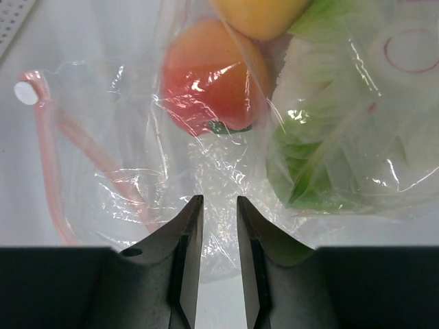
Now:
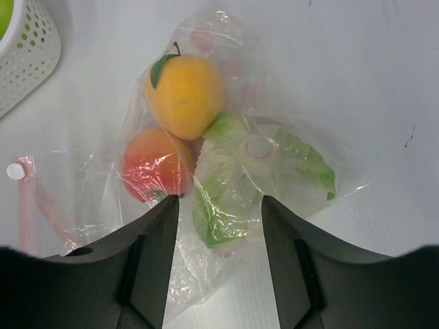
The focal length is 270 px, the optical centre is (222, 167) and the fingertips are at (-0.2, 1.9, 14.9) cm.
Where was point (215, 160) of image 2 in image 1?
[313, 76]
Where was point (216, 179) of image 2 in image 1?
[314, 111]
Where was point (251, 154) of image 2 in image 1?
[396, 64]
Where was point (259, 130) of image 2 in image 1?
[407, 12]
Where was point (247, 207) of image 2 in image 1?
[370, 164]
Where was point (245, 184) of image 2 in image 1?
[375, 122]
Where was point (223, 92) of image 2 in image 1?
out of view
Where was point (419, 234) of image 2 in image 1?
out of view
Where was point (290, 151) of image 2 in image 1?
out of view
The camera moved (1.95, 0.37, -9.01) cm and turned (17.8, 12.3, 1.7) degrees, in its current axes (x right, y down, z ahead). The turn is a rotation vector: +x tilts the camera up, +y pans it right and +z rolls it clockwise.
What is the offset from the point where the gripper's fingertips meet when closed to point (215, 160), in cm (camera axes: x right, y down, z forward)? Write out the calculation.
Same point in image 1: (313, 76)
Lens distortion: small
Corrected for the turn = (313, 76) rotated by (-17.8, -12.3, -1.7) degrees = (247, 164)
Parallax in x = 247 - 215 = 32 px
Pixels from centre = 247 - 222 = 25 px
Depth = (focal length × move right - pixels from centre × move ahead) / parallax = (270 × 1.95 - 25 × (-9.01)) / 32 = (526.5 - (-225.25)) / 32 = 751.75 / 32 = 23.5 cm
Right of the camera = (x - centre x) × depth / focal length = (215 - 222) × 23.5 / 270 = -0.6 cm
Down from the camera = (y - centre y) × depth / focal length = (160 - 167) × 23.5 / 270 = -0.6 cm
Offset = (right, down, depth) - fingertips = (-0.6, -0.6, 23.5) - (-0.2, 1.9, 14.9) = (-0.4, -2.5, 8.6) cm
Between the fingers? no
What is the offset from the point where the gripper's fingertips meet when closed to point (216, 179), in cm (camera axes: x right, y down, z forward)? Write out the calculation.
Same point in image 1: (314, 111)
Lens distortion: small
Corrected for the turn = (314, 111) rotated by (-17.8, -12.3, -1.7) degrees = (251, 195)
Parallax in x = 251 - 216 = 35 px
Pixels from centre = 251 - 222 = 29 px
Depth = (focal length × move right - pixels from centre × move ahead) / parallax = (270 × 1.95 - 29 × (-9.01)) / 35 = (526.5 - (-261.29)) / 35 = 787.79 / 35 = 22.5 cm
Right of the camera = (x - centre x) × depth / focal length = (216 - 222) × 22.5 / 270 = -0.5 cm
Down from the camera = (y - centre y) × depth / focal length = (179 - 167) × 22.5 / 270 = 1.0 cm
Offset = (right, down, depth) - fingertips = (-0.5, 1.0, 22.5) - (-0.2, 1.9, 14.9) = (-0.3, -0.9, 7.6) cm
Between the fingers? no
